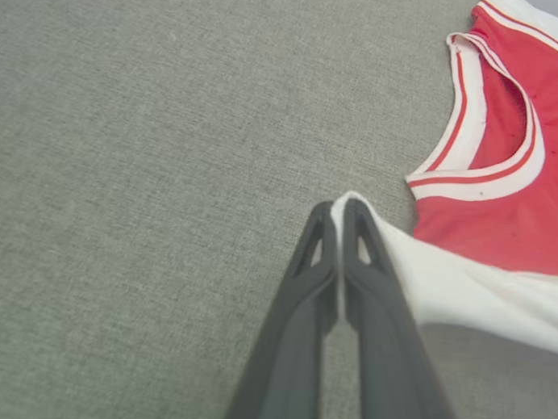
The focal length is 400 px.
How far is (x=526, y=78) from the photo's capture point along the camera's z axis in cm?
26.8

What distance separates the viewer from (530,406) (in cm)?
17.4

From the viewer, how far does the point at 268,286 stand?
17.9 cm

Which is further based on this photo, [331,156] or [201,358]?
[331,156]

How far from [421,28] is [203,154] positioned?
0.660ft

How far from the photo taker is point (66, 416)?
0.152 m

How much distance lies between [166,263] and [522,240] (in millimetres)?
174

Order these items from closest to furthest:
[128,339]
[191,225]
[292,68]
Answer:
[128,339]
[191,225]
[292,68]

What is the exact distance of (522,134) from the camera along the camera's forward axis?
0.770ft

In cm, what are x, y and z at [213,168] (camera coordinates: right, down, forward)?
(-3.1, -2.0, 19.9)

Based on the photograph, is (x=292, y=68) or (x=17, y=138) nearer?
(x=17, y=138)

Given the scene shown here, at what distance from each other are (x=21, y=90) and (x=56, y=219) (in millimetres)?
73

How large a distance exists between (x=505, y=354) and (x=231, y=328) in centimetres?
13.1

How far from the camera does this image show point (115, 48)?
226mm

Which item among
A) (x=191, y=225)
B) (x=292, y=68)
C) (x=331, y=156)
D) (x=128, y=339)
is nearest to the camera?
(x=128, y=339)

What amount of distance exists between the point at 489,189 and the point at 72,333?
20.4 centimetres

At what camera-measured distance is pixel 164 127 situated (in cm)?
20.6

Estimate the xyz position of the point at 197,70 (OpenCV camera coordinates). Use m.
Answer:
(-0.045, -0.077, 0.226)

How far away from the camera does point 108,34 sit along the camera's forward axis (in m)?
0.230

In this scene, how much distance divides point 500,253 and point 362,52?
15.7 cm

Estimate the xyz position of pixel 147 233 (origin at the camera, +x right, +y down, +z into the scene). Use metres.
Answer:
(-0.055, 0.010, 0.182)

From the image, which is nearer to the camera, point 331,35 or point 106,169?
point 106,169

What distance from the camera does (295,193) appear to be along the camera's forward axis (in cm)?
19.9
